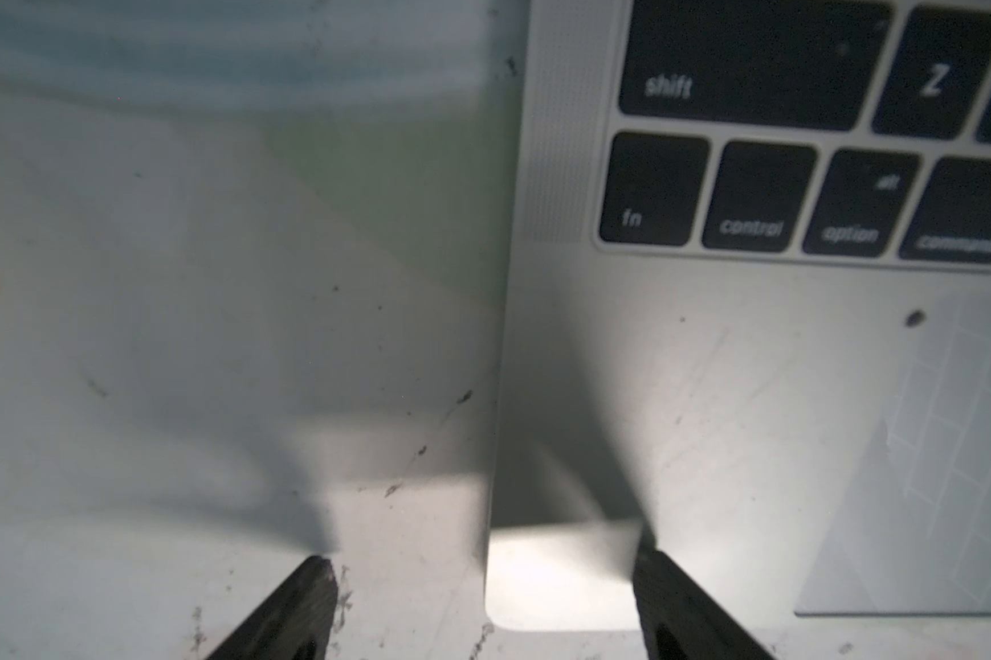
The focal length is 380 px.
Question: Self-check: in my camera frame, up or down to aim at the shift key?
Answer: Up.

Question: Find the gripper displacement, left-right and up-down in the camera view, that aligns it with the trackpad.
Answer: 0.105 meters to the right and 0.020 meters up.

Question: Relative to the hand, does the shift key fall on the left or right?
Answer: Right.

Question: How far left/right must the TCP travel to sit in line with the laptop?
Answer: 0.043 meters to the right.

